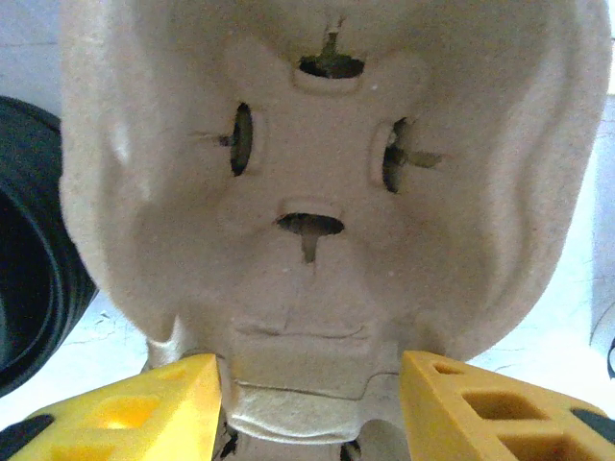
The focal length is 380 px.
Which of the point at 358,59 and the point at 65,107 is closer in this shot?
the point at 65,107

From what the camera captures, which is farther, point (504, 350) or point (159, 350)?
point (504, 350)

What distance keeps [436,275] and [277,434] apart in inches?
2.25

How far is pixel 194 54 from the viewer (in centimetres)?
9.0

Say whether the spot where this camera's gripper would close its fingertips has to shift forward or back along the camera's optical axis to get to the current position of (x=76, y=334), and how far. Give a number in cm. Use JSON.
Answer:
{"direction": "forward", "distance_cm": 7.1}

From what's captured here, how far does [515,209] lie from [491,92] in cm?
2.7

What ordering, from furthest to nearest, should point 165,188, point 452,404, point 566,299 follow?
point 566,299
point 165,188
point 452,404

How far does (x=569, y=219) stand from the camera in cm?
8.1

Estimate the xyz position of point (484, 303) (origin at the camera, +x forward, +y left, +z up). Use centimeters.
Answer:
(8.6, -4.2, -1.6)

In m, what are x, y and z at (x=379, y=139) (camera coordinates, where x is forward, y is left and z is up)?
(0.115, -0.023, 0.028)

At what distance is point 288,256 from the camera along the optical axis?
10.9cm

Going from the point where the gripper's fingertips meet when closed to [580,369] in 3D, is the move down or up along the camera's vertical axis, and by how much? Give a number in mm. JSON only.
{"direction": "down", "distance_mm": 47}

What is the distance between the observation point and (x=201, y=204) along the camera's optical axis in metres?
0.104

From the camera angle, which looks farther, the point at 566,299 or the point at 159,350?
the point at 566,299

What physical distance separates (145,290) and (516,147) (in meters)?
0.087

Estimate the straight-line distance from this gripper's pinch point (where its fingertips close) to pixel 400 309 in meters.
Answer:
0.028

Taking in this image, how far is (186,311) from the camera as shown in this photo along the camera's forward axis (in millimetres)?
89

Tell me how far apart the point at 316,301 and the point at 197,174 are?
1.77 inches

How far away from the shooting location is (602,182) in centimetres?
19.0

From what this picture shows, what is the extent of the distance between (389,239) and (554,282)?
141 mm

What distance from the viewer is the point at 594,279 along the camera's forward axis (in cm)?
20.6

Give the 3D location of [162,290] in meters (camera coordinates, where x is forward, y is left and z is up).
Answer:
(0.088, 0.033, -0.014)

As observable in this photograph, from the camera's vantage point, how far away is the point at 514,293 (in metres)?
0.084

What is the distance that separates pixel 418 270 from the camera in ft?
0.341

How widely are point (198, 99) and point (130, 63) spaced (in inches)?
0.84

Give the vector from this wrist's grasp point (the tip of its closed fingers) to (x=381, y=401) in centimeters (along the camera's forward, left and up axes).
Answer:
(0.1, -1.8, -0.7)

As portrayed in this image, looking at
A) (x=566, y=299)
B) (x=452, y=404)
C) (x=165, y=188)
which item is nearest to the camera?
(x=452, y=404)
